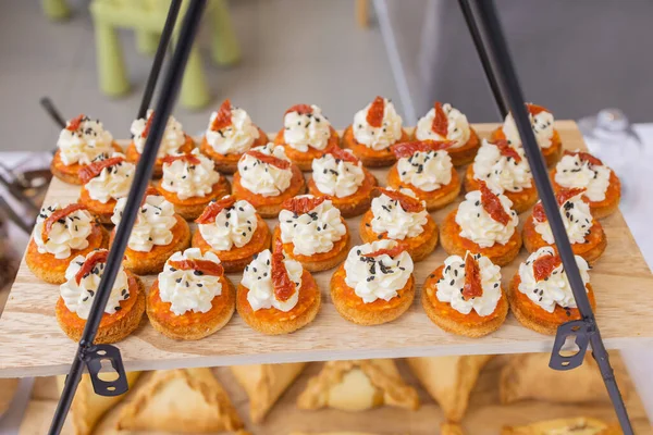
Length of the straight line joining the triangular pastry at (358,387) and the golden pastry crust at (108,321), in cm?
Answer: About 19.7 cm, straight-line.
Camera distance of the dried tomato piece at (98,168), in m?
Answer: The dried tomato piece at (98,168) sits about 0.587 m away.
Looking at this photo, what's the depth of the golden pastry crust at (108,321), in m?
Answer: Maybe 0.511 m.
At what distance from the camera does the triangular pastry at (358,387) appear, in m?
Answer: About 0.635 m from the camera.
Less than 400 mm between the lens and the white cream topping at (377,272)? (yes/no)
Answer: No.
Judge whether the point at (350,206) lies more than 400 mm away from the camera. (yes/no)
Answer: Yes.
